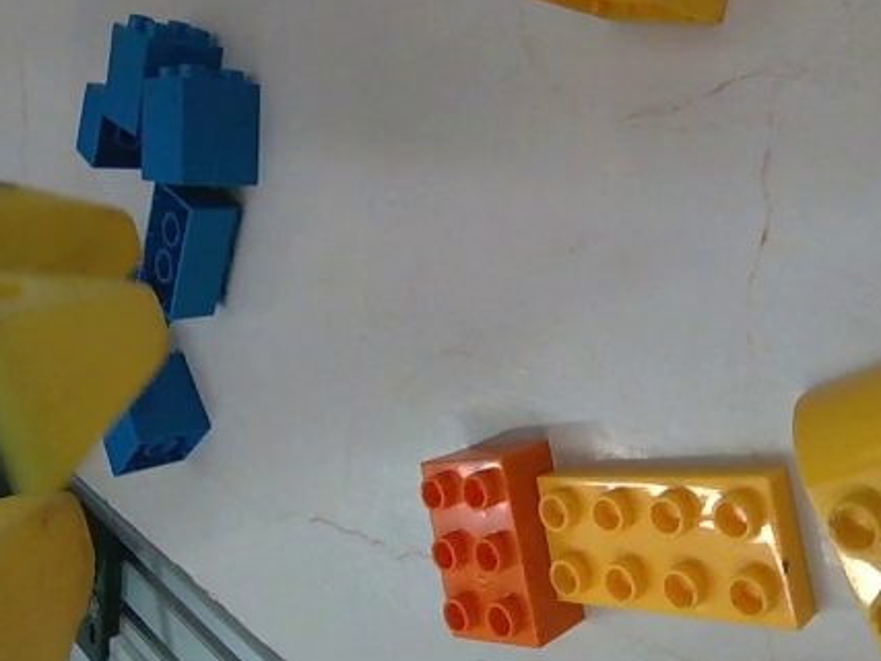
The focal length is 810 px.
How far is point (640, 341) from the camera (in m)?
0.197
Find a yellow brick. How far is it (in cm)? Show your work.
Pixel: (673, 544)
Endpoints: (676, 462), (678, 613)
Size in pixels = √((678 - 676)² + (613 - 462)²) = 151 px
Physical size ≈ 3.2 cm
Depth = focal length · physical size / size in pixels = 810 · 3.2 / 151 = 17.2 cm
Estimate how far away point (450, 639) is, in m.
0.248
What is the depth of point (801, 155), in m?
0.169
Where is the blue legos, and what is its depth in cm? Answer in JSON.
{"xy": [176, 153], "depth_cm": 28.8}
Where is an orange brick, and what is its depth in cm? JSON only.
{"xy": [487, 540], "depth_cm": 20.4}
